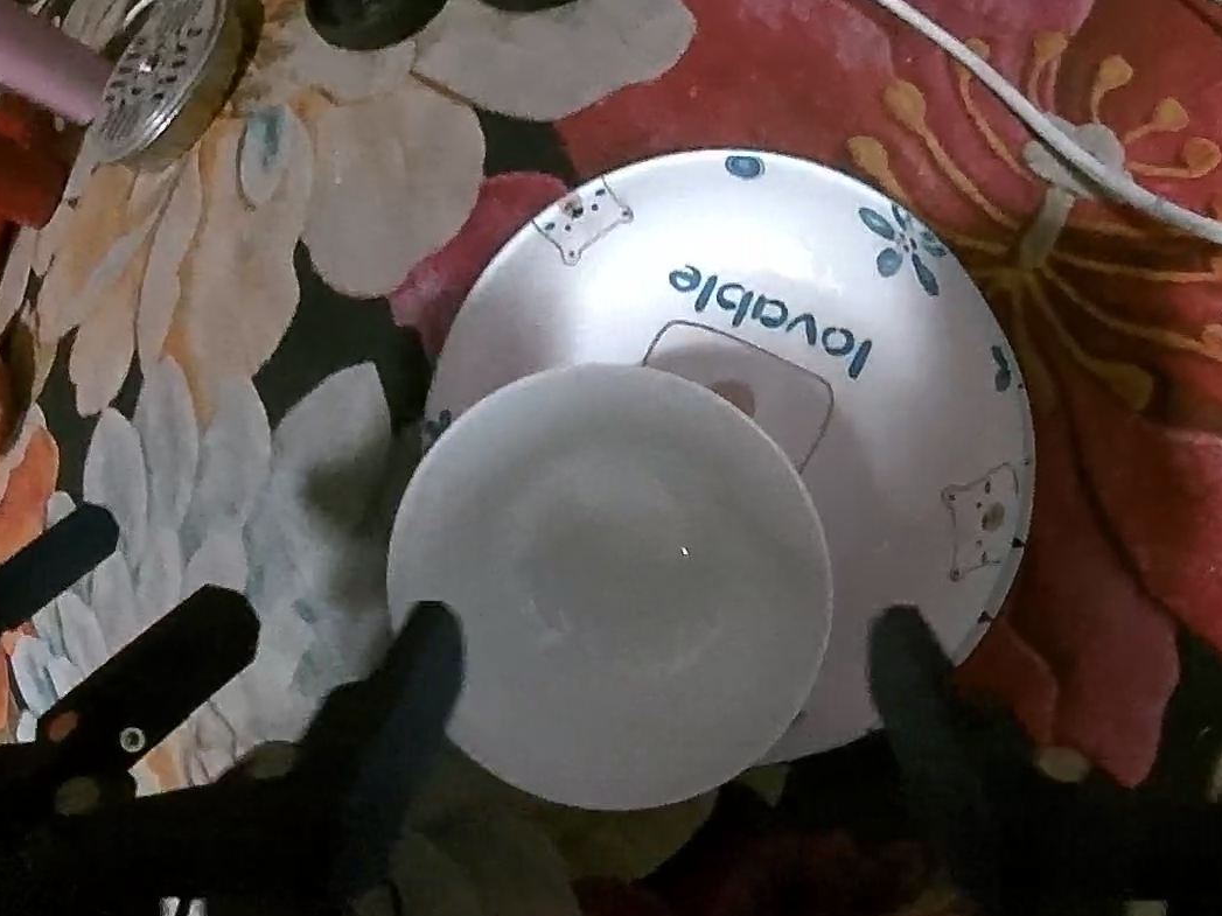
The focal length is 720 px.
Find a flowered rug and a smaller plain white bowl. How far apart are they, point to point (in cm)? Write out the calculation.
Flowered rug: at (235, 320), depth ≈ 33.1 cm
Smaller plain white bowl: at (618, 536), depth ≈ 18.4 cm
Offset across the image ≈ 23.2 cm
Depth offset = 33.1 - 18.4 = 14.7 cm
Distance = sqrt(offset across the image^2 + depth offset^2) = sqrt(23.2^2 + 14.7^2) = 27.5 cm
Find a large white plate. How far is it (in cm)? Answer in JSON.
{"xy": [767, 278], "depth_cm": 22.9}
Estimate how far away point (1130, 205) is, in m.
0.230
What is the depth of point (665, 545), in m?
0.182
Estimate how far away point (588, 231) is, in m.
0.231
